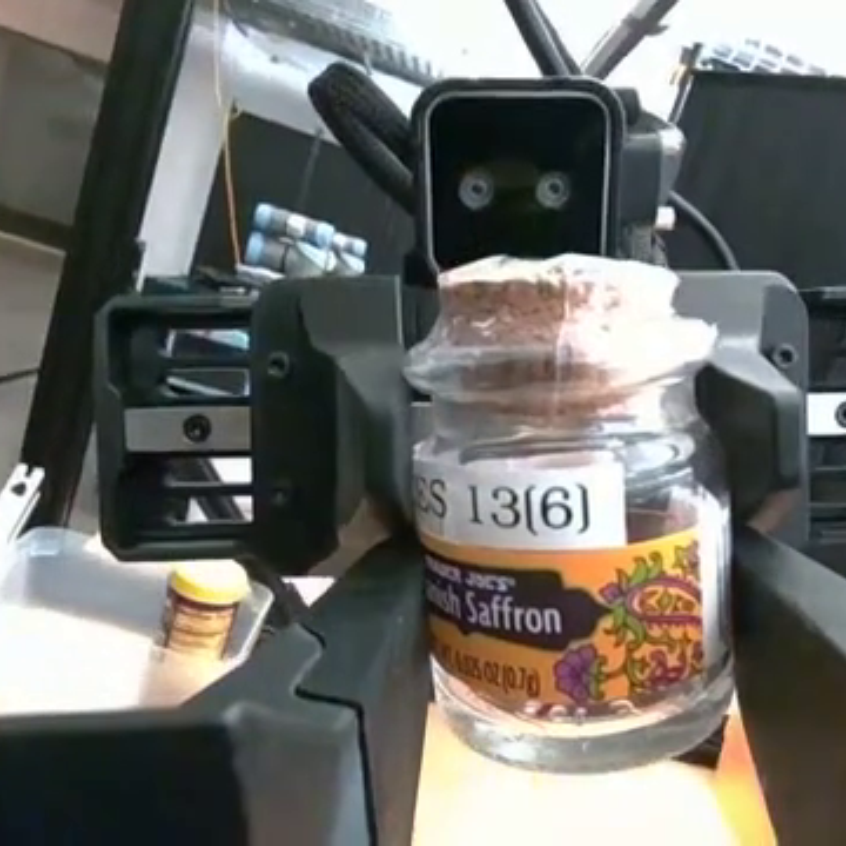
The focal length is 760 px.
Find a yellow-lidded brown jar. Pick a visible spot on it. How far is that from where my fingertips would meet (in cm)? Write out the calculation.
Where the fingertips would meet: at (573, 556), depth: about 10.9 cm
Yellow-lidded brown jar: at (205, 583), depth: about 48.4 cm
Ahead = object depth - fingertip depth = 48.4 - 10.9 = 37.5 cm
Right of the fingertips: about -19.8 cm
Down from the fingertips: about 8.2 cm
Distance = sqrt(ahead^2 + right^2 + down^2) = sqrt(37.5^2 + (-19.8)^2 + 8.2^2) = 43.2 cm
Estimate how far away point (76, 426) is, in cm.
56.6
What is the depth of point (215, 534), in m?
0.165
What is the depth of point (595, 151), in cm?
17.4
